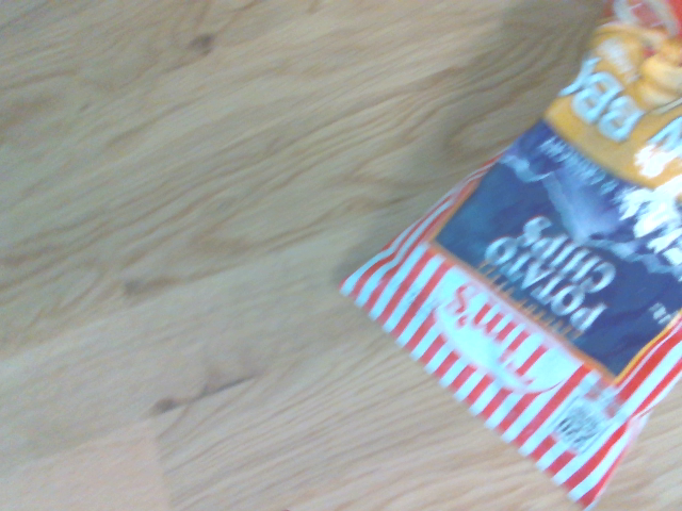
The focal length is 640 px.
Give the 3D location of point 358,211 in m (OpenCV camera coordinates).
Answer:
(0.007, -0.018, 0.295)

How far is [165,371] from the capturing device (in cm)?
30.4

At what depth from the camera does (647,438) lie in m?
0.260

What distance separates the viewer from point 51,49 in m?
0.333

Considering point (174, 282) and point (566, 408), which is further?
point (174, 282)

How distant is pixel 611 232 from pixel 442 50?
0.114 m

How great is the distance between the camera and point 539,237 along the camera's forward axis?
0.247 metres

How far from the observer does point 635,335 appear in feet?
0.778

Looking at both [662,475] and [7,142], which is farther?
[7,142]

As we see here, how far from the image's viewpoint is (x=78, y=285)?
316 mm

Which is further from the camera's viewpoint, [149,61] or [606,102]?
[149,61]

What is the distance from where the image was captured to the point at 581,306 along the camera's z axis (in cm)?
24.1

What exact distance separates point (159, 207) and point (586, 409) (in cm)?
20.8

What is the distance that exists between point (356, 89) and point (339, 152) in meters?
0.031

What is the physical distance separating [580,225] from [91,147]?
0.231 m

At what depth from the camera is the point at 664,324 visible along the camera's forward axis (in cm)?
23.6

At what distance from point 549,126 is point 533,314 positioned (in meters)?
0.075

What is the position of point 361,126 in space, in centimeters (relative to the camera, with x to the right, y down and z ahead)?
(0.9, -5.7, 29.9)

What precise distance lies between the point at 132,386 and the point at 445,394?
14.5 cm

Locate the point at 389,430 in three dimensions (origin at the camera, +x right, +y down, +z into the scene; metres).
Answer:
(0.020, 0.079, 0.282)

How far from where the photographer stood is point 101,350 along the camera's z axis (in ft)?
1.018
